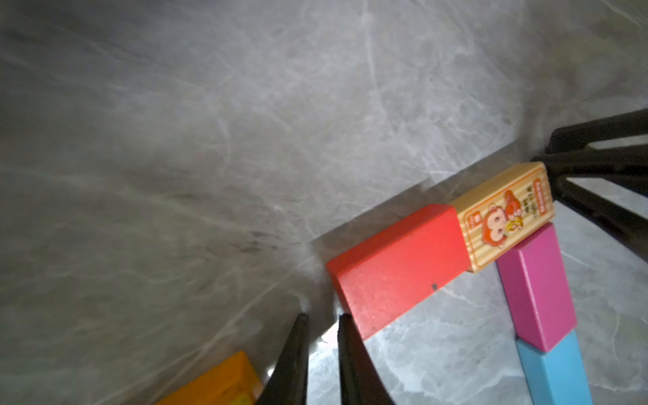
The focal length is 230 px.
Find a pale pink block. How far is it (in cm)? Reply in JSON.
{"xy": [532, 267], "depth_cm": 11.6}
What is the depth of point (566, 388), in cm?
12.9
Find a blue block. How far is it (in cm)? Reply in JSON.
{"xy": [554, 370], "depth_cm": 12.6}
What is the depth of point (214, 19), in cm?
8.4
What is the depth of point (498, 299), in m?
0.130
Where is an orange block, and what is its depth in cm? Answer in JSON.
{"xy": [230, 384], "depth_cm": 7.8}
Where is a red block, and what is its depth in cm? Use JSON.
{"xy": [385, 274], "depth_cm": 9.2}
